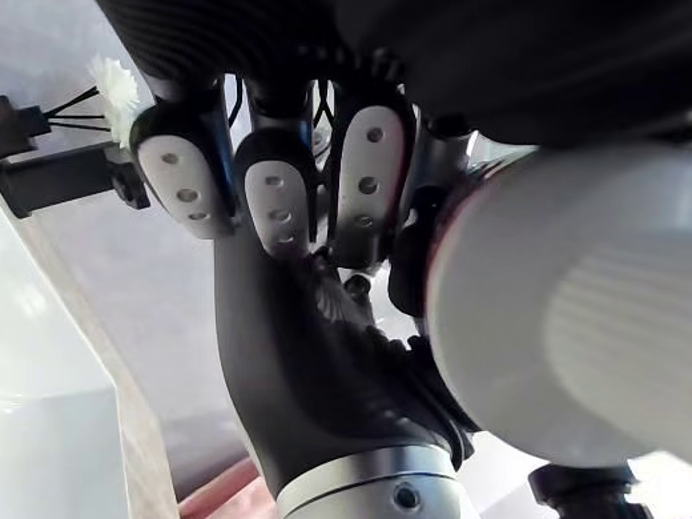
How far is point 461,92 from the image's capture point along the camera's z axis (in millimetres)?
63

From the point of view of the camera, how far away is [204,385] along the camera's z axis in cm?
66.1

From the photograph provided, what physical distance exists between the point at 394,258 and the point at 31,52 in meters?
0.459

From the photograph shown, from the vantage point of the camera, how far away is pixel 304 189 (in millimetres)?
103

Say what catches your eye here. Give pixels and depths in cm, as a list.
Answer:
- white cap (600, 341): 6.4 cm

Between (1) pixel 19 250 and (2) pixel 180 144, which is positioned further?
(1) pixel 19 250

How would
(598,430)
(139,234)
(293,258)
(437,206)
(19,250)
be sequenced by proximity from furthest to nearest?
(139,234) > (19,250) > (293,258) > (437,206) > (598,430)

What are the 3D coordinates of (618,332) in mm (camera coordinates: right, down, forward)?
(43, 11, 60)

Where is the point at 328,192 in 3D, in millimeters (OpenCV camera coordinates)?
(-5, -19, 116)

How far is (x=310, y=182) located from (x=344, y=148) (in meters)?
0.014

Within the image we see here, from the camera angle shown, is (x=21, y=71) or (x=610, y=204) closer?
(x=610, y=204)

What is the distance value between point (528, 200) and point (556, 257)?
0.014 meters

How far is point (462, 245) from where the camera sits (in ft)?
0.270

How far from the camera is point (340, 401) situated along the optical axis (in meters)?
0.108

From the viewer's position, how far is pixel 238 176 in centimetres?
9.9

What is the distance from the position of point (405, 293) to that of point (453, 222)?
1.48 inches

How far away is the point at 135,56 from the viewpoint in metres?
0.073

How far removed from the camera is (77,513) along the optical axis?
0.304m
